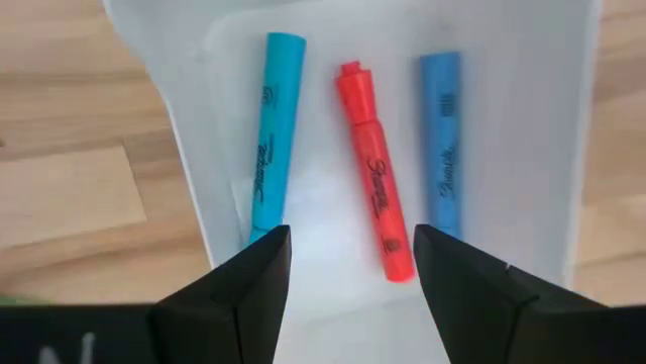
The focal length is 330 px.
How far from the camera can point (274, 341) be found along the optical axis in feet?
0.276

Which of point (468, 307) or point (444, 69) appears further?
point (444, 69)

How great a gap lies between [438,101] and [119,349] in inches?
6.35

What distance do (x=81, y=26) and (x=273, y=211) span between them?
120mm

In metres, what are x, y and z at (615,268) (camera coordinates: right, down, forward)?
(0.208, 0.060, 0.232)

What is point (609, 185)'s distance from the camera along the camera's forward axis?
204 mm

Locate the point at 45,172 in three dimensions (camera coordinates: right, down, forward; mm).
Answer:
(-138, -6, 159)

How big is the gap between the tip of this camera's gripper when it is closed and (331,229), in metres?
0.079

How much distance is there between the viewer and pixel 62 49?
5.74 inches

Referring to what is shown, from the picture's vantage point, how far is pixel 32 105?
0.150m

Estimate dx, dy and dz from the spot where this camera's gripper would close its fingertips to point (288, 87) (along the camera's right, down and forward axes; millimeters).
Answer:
(-27, -63, 39)

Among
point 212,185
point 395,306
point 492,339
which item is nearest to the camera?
point 492,339

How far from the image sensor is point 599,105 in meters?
0.186

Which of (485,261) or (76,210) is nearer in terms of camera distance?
(485,261)

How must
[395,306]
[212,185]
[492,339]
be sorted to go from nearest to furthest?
[492,339] → [212,185] → [395,306]

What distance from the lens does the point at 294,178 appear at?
0.176m

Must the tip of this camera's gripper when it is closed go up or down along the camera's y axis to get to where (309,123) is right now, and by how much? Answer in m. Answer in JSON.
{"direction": "up", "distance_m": 0.051}

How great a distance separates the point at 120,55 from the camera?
5.92 inches

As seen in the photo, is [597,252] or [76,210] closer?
[76,210]

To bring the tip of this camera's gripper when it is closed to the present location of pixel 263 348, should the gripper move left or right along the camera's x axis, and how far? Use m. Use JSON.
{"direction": "left", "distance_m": 0.024}

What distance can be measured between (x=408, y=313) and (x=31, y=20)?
24.8cm

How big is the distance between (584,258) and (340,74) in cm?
21.0

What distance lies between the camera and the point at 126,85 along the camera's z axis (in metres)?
0.154

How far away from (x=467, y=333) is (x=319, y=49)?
13.7cm

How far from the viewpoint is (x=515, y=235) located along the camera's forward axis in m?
0.162

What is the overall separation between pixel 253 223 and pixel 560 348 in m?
0.140

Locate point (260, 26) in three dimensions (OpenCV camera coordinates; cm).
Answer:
(-3.1, -7.5, 15.4)
